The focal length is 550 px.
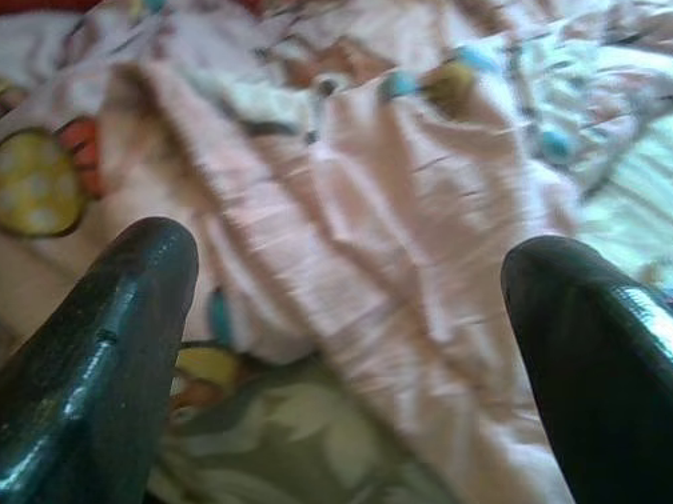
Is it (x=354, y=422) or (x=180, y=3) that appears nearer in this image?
(x=354, y=422)

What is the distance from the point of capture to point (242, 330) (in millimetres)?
297

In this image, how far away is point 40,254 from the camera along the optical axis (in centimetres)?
30.6

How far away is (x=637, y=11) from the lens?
0.67 m

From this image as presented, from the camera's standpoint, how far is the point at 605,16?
2.091 feet

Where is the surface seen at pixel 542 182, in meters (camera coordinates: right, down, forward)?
(0.159, -0.054, 0.424)

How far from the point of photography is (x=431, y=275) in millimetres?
336

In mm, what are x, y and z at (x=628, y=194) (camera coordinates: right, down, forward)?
(259, -52, 488)

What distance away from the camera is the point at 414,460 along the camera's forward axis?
1.029ft

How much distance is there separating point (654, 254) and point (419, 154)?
0.21 metres

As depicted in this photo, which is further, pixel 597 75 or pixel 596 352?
pixel 597 75

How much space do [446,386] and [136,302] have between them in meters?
0.26

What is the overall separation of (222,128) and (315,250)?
0.10m

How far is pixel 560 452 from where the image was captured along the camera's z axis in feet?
0.28

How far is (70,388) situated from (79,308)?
0.043 ft

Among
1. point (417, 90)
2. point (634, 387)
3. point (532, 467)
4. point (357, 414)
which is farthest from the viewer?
point (417, 90)

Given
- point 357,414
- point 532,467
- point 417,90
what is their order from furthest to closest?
point 417,90 → point 357,414 → point 532,467

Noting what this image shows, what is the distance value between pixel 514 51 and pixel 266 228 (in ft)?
1.20

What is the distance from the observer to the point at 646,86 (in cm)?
54.9

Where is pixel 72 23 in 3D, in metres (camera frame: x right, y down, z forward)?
(-0.230, -0.199, 0.448)

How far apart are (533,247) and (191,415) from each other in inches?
9.86

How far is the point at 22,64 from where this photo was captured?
380mm

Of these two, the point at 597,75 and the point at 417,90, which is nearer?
the point at 417,90
